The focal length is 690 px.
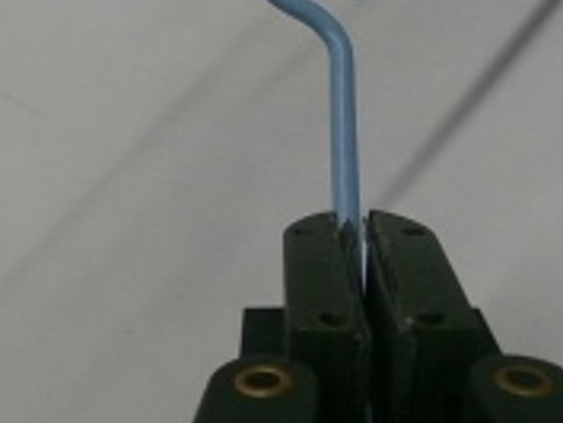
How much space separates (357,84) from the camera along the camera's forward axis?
189 millimetres

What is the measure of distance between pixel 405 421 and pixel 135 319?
116mm

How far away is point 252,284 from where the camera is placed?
173mm

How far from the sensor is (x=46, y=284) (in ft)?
0.616

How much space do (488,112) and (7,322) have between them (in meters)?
0.139

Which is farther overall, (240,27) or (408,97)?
(240,27)

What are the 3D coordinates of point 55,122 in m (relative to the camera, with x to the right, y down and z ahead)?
(-0.069, -0.027, 0.211)

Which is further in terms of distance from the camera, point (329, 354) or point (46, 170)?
point (46, 170)

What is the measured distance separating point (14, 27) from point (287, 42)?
9.7 centimetres

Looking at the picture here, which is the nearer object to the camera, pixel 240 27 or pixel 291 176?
pixel 291 176

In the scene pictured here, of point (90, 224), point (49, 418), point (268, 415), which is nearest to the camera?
point (268, 415)

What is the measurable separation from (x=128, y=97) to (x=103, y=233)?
44 millimetres

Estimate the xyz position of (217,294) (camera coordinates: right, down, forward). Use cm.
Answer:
(-1.6, 2.1, 17.5)

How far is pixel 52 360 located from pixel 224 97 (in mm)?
86

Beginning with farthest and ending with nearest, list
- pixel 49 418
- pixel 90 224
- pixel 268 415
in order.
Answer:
pixel 90 224
pixel 49 418
pixel 268 415

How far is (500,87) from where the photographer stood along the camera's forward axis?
0.180 meters

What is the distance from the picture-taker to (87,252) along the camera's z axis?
0.620 ft

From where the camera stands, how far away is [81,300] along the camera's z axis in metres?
0.183

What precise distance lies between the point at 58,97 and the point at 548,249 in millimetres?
149

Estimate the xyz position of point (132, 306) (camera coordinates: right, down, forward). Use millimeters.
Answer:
(-39, 25, 179)

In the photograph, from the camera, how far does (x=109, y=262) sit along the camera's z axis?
0.186 meters

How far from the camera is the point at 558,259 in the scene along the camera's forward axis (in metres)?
0.158

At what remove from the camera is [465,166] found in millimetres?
173
